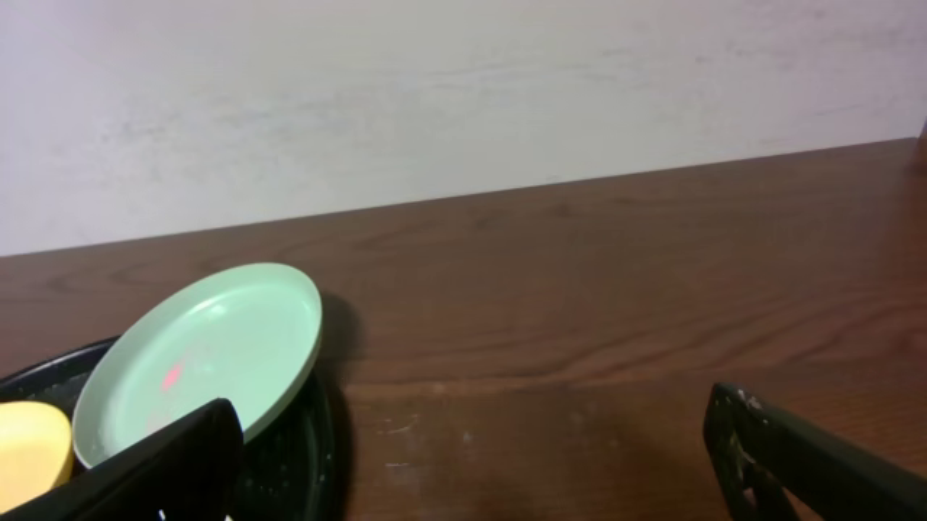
1. Quick one: lateral offset from the jaws to the yellow plate at column 36, row 456?
Around 11.5 in to the left.
2. If I'm looking through this camera, how far away is the yellow plate at column 36, row 456?
Somewhere near 12.7 in.
3. In the wrist camera's image, what's the vertical gap between the yellow plate at column 36, row 456 and the gripper's pointing direction?
Moving 7.3 in down aligns it.
